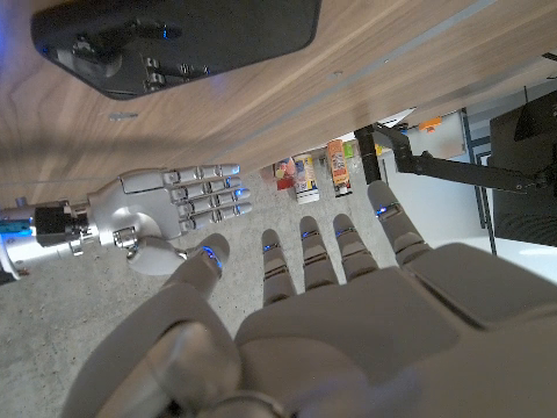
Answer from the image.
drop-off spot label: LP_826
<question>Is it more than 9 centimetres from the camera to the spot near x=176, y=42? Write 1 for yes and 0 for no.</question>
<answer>1</answer>
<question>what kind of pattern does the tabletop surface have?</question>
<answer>it has a light brown wood grain pattern.</answer>
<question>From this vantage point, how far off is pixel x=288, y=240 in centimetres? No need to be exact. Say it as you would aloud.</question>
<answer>One hundred seventeen centimetres</answer>
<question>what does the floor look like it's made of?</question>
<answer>concrete, by the look of it</answer>
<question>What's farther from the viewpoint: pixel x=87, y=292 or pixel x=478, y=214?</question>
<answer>Pixel x=478, y=214</answer>
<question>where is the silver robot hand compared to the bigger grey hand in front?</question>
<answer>the silver robot hand is to the left of the bigger grey hand, past its thumb.</answer>
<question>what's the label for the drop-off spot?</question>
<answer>LP_826</answer>
